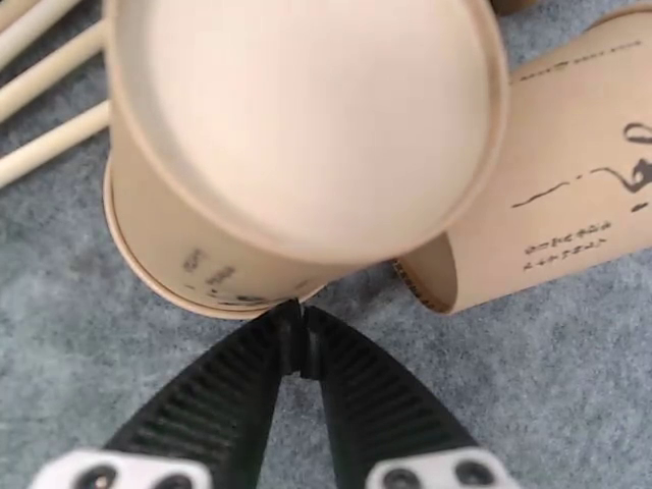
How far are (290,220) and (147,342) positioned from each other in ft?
0.283

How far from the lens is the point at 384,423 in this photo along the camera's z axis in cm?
8.9

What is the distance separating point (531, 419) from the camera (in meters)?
0.172

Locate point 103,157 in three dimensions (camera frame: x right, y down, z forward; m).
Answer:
(-0.066, -0.025, 0.130)

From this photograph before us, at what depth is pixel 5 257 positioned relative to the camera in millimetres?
119

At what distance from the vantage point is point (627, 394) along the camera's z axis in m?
0.189

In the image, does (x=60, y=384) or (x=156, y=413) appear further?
(x=60, y=384)

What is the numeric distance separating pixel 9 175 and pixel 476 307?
14.9 centimetres

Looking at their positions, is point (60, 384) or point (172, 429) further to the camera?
point (60, 384)

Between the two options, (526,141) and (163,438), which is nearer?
(163,438)

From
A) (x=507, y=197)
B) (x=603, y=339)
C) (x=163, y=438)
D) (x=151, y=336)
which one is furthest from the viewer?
(x=603, y=339)

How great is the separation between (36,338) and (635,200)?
0.508ft

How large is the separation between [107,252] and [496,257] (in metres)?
0.103

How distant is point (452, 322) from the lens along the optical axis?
0.163 m

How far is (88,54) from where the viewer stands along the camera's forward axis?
12.7 cm

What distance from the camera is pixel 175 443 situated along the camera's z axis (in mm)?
81

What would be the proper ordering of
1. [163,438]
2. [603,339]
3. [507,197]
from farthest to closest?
[603,339], [507,197], [163,438]

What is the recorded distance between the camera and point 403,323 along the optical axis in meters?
0.156

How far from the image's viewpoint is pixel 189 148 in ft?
0.197

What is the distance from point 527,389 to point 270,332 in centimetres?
11.0

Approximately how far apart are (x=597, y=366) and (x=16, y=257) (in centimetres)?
20.4

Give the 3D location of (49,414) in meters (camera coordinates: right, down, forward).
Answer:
(-0.075, 0.044, 0.120)

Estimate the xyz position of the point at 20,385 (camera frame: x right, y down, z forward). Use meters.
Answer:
(-0.081, 0.036, 0.118)
